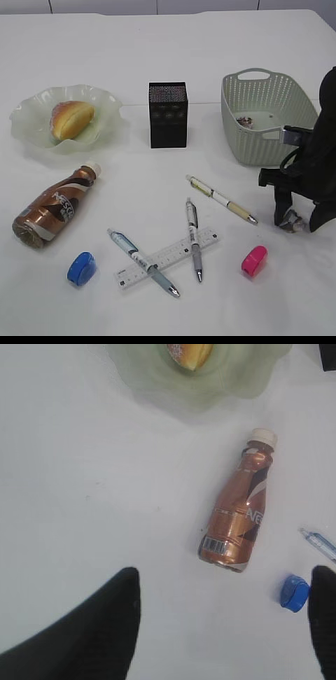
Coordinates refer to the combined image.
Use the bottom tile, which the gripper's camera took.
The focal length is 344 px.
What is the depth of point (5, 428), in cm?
39.4
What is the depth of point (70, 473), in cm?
39.9
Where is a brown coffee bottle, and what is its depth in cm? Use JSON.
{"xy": [236, 523], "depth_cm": 36.4}
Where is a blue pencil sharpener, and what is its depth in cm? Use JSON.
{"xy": [294, 593], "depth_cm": 38.8}
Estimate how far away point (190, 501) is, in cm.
41.5
